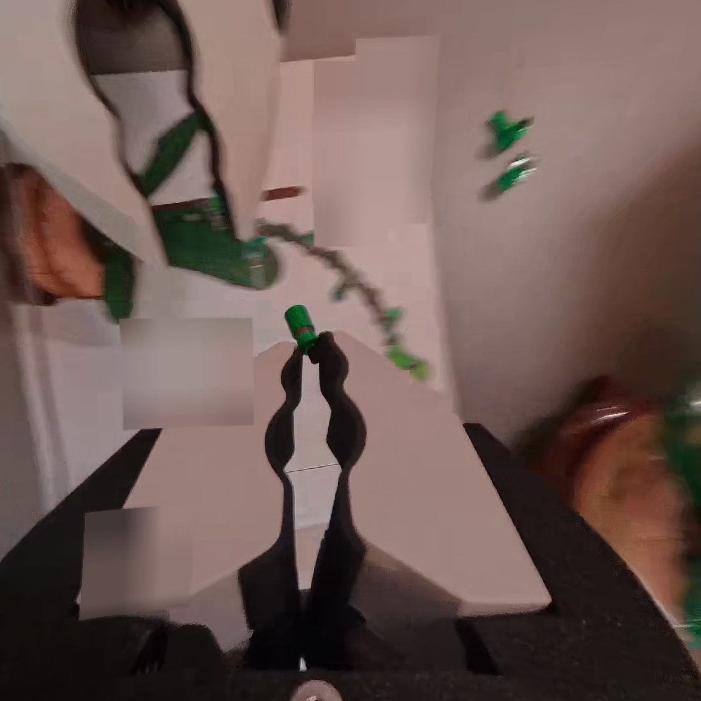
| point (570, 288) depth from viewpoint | 0.228 m |
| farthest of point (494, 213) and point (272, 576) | point (494, 213) |
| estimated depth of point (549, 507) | 0.078 m |
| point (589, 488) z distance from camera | 0.173 m |
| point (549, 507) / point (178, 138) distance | 0.195 m |
